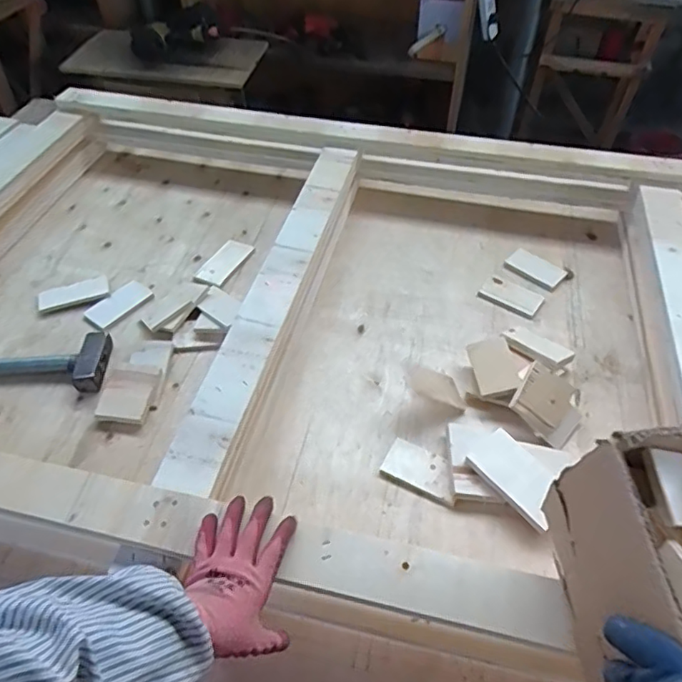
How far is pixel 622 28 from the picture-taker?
2.102m

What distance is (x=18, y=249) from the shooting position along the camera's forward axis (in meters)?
1.254

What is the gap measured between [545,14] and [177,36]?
141.3 cm

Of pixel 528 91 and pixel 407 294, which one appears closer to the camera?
pixel 407 294

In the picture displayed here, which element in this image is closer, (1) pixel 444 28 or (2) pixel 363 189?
(2) pixel 363 189

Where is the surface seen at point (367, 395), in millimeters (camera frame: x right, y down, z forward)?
(41, 85, 870)

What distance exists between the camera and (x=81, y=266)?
1.191 metres

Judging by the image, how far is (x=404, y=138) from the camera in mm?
1197

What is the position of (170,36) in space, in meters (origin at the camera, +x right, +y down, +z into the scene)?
(-0.706, -1.259, 2.310)

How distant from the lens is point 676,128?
2.376 meters

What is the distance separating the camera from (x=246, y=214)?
1239 mm

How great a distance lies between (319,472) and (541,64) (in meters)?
2.028

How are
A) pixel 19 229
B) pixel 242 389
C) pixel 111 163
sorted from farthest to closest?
pixel 111 163
pixel 19 229
pixel 242 389

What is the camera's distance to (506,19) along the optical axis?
2057 mm

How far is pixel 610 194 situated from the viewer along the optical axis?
1138 mm

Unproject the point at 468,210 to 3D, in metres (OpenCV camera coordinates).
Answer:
(0.282, -0.288, 1.238)

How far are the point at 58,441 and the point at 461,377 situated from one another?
62.6 centimetres

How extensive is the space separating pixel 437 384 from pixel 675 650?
0.492 m

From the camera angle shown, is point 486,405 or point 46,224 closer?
point 486,405

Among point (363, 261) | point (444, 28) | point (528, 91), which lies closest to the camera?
point (363, 261)

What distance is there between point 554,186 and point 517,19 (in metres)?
1.258

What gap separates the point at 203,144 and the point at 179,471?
1023mm

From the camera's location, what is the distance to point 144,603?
0.441 metres
